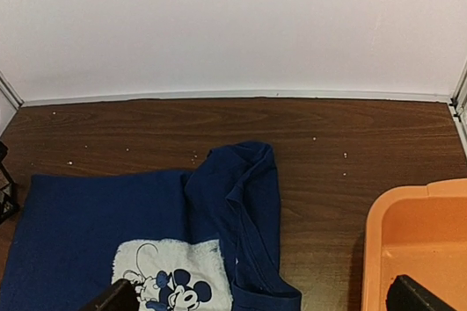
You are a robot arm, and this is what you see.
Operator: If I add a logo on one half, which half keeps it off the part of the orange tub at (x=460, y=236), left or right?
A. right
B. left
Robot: B
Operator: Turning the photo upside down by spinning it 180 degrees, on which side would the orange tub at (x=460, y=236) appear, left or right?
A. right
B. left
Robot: B
